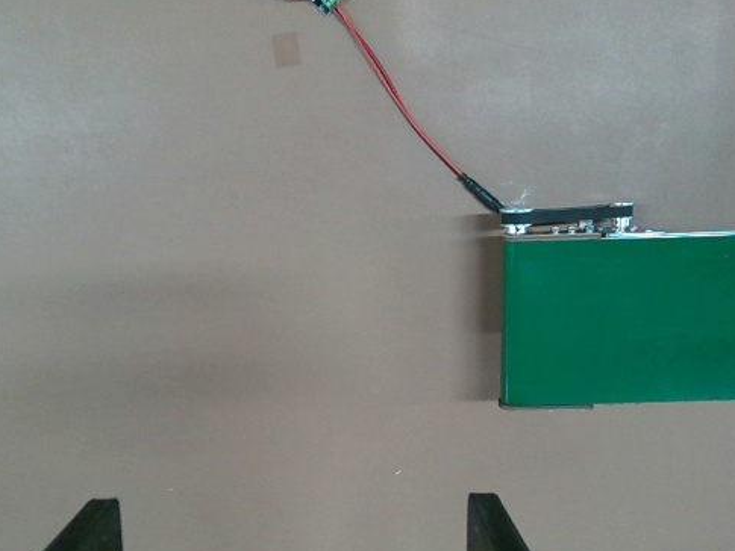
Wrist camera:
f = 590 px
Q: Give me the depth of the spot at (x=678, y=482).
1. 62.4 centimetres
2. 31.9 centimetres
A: 1.
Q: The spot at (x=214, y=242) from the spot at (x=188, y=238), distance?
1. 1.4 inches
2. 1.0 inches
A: 2.
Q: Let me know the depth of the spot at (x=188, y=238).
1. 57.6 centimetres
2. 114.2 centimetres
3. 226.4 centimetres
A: 1.
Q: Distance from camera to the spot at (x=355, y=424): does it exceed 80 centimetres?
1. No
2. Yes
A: 1.
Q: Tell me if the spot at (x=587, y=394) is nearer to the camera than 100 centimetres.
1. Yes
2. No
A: 1.
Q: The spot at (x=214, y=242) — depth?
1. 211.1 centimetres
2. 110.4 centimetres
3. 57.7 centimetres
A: 3.
